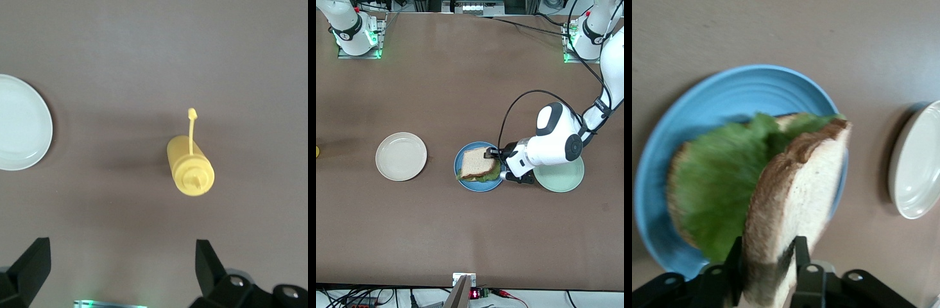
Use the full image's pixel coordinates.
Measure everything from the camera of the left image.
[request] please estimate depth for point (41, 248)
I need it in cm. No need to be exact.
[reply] Roughly 13 centimetres.
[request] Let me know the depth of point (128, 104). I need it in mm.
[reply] Roughly 509 millimetres.
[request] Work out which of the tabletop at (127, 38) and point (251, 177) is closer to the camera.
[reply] The tabletop at (127, 38).
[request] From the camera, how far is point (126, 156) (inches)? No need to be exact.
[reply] Roughly 21 inches.
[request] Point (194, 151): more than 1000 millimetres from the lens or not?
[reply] Nope.
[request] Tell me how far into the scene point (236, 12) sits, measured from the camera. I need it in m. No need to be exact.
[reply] Roughly 0.47 metres.
